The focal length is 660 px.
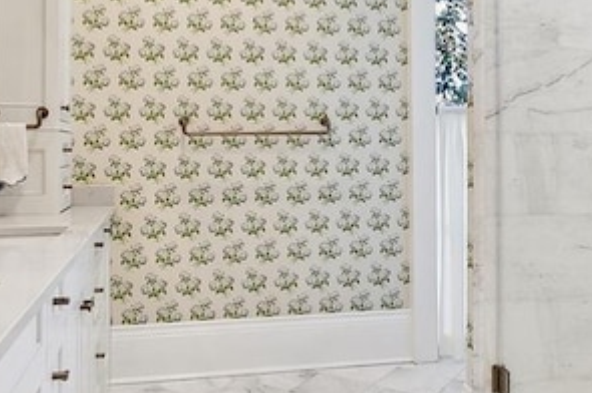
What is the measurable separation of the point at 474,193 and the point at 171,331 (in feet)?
5.27

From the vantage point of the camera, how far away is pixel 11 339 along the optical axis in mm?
977

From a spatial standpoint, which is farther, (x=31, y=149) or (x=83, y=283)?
(x=31, y=149)

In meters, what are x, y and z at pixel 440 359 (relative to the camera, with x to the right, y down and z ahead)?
(0.73, 0.82, 3.44)

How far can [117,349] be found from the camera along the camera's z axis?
311cm

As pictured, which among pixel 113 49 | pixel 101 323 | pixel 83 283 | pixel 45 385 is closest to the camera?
pixel 45 385

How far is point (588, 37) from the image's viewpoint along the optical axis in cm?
217

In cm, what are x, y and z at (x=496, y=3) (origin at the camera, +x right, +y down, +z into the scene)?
(68, -66, 223)

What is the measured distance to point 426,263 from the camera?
3.37 m

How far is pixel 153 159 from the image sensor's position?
311 cm

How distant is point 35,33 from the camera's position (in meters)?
2.60

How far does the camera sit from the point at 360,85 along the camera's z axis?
10.8ft

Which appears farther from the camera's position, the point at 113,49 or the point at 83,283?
the point at 113,49

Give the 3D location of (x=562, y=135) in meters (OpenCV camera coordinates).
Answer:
(0.89, -0.21, 2.21)

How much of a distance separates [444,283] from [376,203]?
56cm

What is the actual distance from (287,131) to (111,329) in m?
1.24

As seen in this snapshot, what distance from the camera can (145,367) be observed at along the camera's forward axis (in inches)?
123

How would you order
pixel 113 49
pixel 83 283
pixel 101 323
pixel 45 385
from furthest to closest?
pixel 113 49 > pixel 101 323 > pixel 83 283 > pixel 45 385

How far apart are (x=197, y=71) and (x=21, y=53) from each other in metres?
0.82

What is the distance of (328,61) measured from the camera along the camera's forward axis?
3.26m

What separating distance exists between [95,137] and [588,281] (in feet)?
7.02

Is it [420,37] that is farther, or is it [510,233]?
[420,37]

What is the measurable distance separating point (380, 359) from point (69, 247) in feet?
6.70
